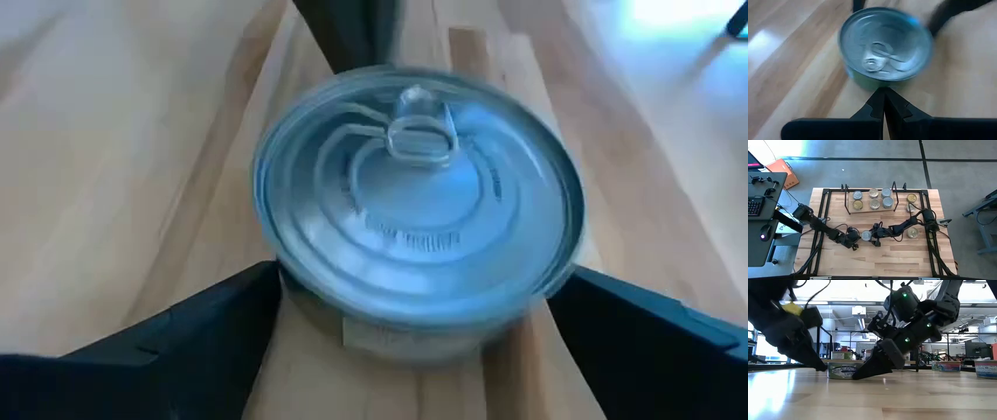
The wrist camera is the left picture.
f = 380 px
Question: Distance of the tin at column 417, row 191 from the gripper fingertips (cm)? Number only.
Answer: 2.8

